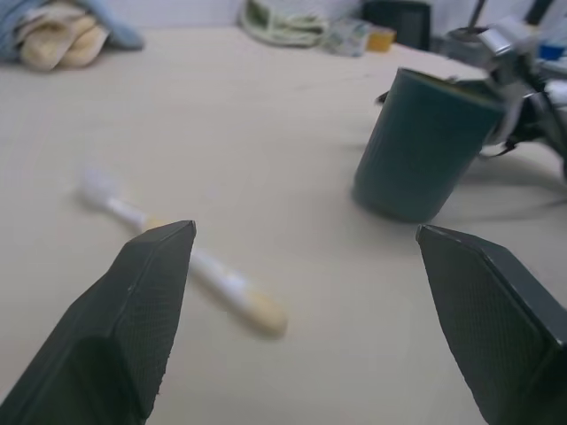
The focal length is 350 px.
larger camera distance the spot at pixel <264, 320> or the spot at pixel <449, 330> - the spot at pixel <264, 320>
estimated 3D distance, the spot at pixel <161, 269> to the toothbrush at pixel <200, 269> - 11.0 centimeters
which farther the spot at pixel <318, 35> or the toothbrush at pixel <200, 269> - the spot at pixel <318, 35>
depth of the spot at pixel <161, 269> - 7.4 centimeters
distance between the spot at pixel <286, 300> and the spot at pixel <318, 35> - 66.7 centimeters
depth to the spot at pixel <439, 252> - 8.8 centimeters
